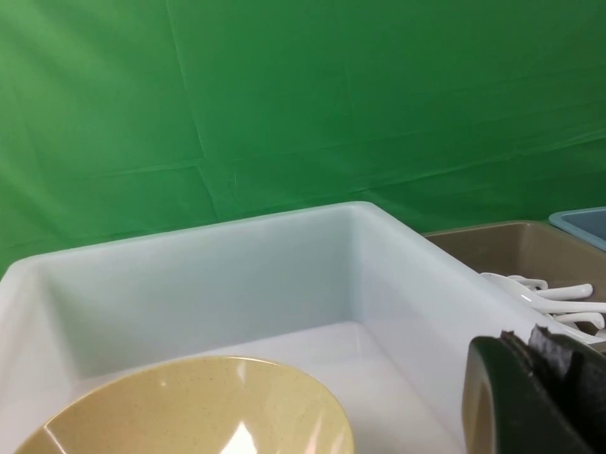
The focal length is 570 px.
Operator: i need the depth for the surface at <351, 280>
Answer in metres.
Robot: Approx. 0.704 m
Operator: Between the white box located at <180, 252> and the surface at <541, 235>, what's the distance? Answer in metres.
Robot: Approx. 0.441 m
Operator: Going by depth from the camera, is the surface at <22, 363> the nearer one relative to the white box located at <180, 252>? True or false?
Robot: True
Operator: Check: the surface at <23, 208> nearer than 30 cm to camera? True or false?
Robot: False
